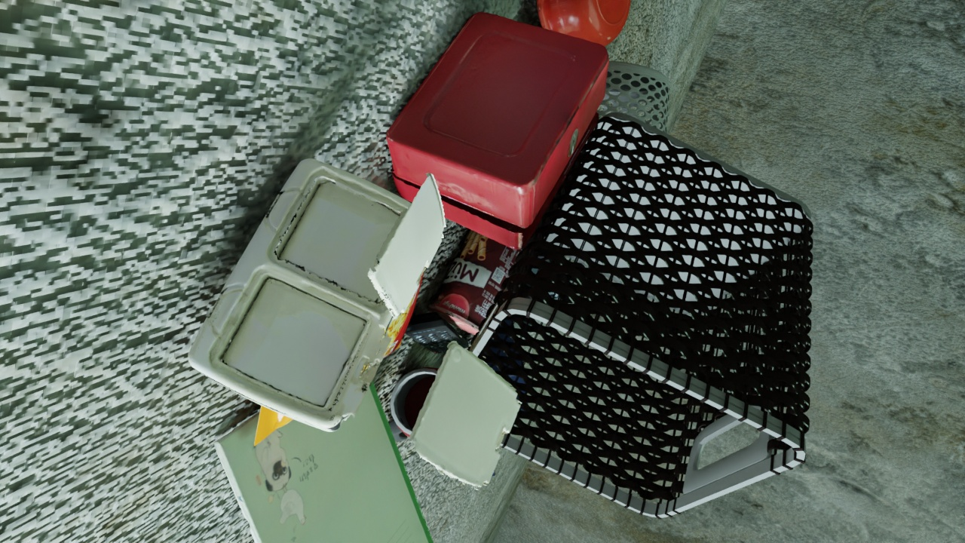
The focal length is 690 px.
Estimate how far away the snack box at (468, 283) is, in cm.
78.8
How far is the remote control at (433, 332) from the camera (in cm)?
80.3
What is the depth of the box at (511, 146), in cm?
54.7
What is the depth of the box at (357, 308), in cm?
37.2
